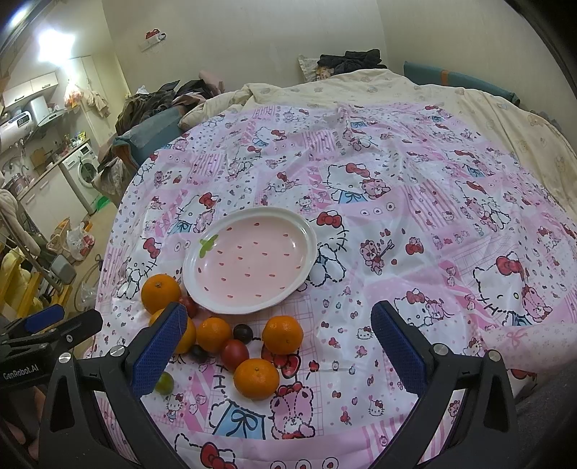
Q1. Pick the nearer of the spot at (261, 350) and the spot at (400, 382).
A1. The spot at (400, 382)

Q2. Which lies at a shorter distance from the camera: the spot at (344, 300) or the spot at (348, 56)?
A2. The spot at (344, 300)

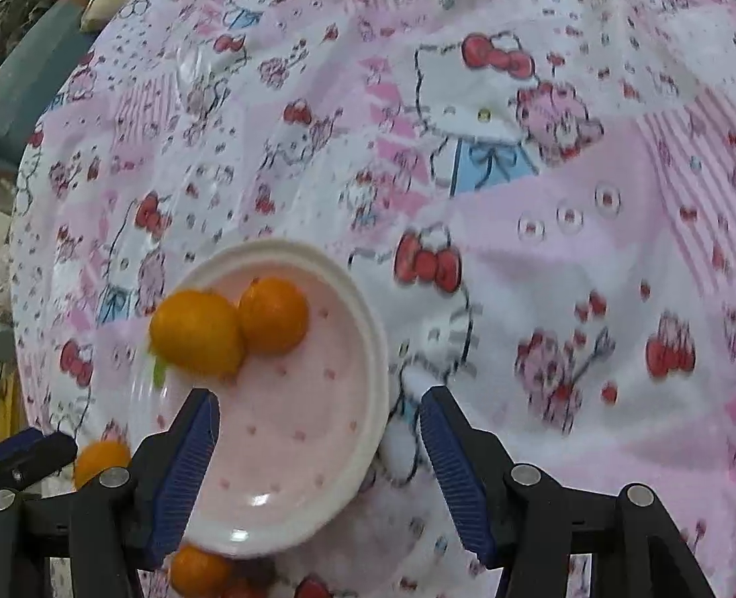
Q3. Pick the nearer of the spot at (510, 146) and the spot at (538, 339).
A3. The spot at (538, 339)

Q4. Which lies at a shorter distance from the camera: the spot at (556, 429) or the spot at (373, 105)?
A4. The spot at (556, 429)

